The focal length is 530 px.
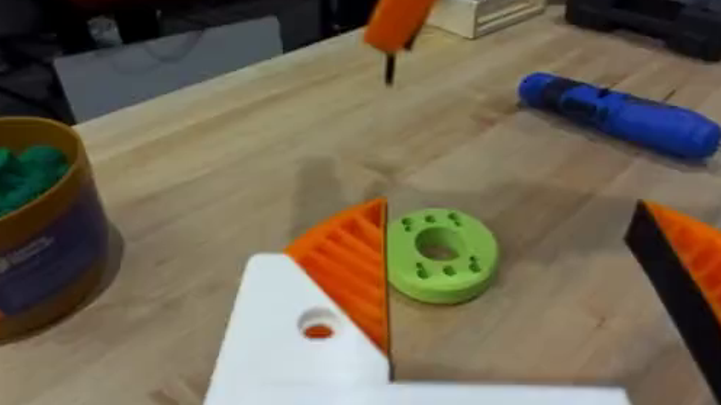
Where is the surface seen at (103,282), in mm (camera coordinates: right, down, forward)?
(-190, 59, 402)

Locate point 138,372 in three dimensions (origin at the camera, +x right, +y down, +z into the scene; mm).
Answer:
(-139, 107, 339)

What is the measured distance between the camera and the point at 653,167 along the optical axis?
503mm

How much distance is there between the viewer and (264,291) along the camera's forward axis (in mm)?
126

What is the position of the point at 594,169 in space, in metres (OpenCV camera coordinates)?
(0.227, -0.032, 0.503)

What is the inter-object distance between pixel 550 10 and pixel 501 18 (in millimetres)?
130

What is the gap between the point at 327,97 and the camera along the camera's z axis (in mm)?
628

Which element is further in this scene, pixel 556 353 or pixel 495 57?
pixel 495 57

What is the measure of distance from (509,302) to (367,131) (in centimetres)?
26.3

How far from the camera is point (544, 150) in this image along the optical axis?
1.740 ft

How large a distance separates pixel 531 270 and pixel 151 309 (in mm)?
280

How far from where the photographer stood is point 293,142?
1.813ft

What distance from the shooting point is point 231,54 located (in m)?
1.614

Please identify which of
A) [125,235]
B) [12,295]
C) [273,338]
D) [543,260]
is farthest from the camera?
[125,235]

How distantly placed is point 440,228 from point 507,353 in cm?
11.0

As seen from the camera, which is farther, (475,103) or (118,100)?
(118,100)

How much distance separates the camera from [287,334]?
0.371ft

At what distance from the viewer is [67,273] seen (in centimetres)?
35.3

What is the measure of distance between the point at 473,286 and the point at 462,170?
16.5 centimetres

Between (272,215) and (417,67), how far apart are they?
0.338 m

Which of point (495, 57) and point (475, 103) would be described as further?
point (495, 57)

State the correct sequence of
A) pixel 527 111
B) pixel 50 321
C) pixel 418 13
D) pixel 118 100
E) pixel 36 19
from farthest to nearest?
pixel 36 19
pixel 118 100
pixel 527 111
pixel 50 321
pixel 418 13

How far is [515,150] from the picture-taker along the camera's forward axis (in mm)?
531
